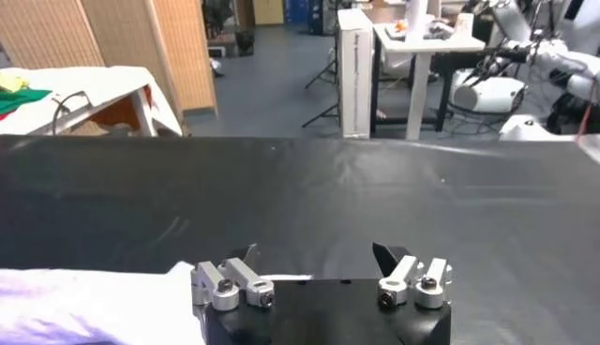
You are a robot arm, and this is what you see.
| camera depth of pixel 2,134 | 27.3 inches. |
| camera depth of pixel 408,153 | 20.6 inches. |
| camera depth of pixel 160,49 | 79.2 inches. |
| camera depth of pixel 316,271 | 13.1 inches. |
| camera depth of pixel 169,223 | 16.2 inches. |
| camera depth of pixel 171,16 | 82.9 inches. |
